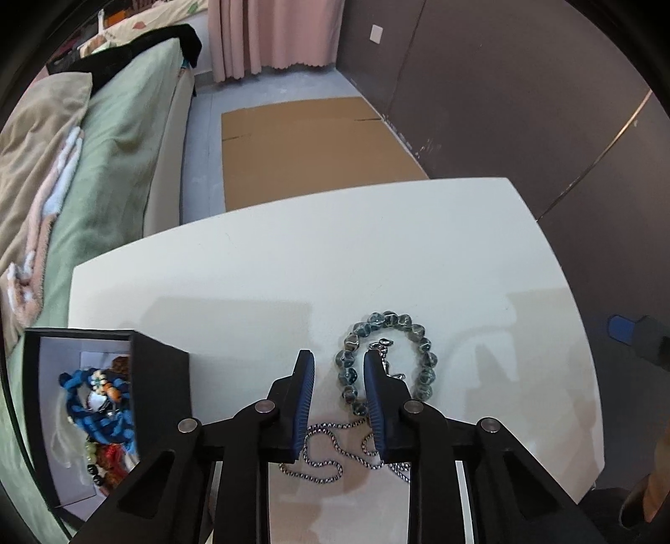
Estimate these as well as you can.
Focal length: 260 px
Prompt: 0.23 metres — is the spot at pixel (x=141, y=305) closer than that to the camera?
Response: Yes.

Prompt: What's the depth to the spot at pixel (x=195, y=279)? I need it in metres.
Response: Approximately 0.147 metres.

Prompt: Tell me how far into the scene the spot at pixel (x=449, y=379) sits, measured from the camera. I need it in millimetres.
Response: Approximately 143 millimetres.

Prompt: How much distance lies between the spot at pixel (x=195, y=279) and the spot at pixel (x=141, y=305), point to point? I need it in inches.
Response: Approximately 1.7 inches.

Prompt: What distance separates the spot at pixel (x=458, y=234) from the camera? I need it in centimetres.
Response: Approximately 18.3 centimetres.

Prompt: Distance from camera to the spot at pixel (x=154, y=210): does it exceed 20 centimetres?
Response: Yes.

